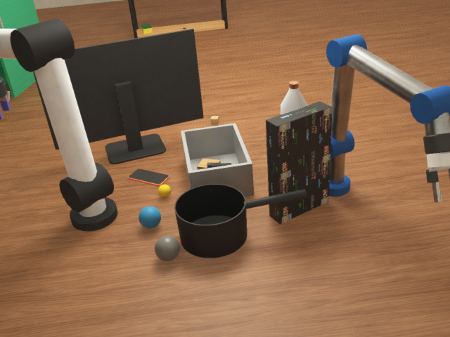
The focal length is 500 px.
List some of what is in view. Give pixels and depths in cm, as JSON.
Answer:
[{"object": "box", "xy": [299, 159], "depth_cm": 139.1}, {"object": "phone", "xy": [148, 177], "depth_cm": 173.5}]

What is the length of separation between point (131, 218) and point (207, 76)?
1.22 meters

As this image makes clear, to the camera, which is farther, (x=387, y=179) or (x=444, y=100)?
(x=387, y=179)

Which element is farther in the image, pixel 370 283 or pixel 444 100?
pixel 370 283

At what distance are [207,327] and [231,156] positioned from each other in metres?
0.80

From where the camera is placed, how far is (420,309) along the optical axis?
114.8cm

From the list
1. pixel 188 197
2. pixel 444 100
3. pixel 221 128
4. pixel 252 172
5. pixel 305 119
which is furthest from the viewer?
pixel 221 128

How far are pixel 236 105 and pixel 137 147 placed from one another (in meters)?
0.54

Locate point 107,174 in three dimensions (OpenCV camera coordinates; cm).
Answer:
(-35.3, 1.8, 149.6)

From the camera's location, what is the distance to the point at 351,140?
4.888 ft

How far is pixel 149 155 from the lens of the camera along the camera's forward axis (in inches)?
73.84

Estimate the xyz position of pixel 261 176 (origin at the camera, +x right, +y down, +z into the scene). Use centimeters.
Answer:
(12.4, 2.8, 169.7)

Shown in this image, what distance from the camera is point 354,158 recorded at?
1752 mm

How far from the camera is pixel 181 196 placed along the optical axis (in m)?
1.43

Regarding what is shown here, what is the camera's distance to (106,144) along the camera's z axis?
1.97 m

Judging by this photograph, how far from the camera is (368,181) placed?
5.315ft

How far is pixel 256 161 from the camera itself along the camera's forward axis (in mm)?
1785

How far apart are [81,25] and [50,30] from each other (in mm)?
2619
